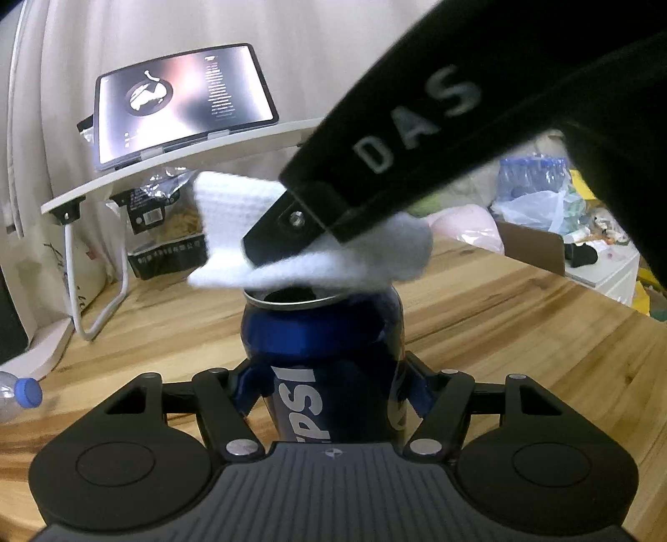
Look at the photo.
Question: What's nearer the camera in this picture, the spot at (300, 29) or the spot at (118, 127)? Reply in plain English.
Answer: Measured from the camera, the closer of the spot at (300, 29) and the spot at (118, 127) is the spot at (118, 127).

Question: So how far is the spot at (321, 46) from the spot at (512, 239)? Reply in plain English.
Answer: Between the spot at (321, 46) and the spot at (512, 239), the distance is 0.628 meters.

Question: i need the depth for the spot at (512, 239)
Reply in plain English.
Answer: In camera coordinates, the spot at (512, 239) has a depth of 0.604 meters.

Question: I want to know how far the spot at (91, 392) is from the camera. Reply in plain English.
Answer: Along the camera's viewing axis, the spot at (91, 392) is 0.239 meters out.

Question: Checking: how far is the spot at (503, 294) from my camera right now? Reply in plain English.
Answer: The z-distance from the camera to the spot at (503, 294) is 0.294 meters.

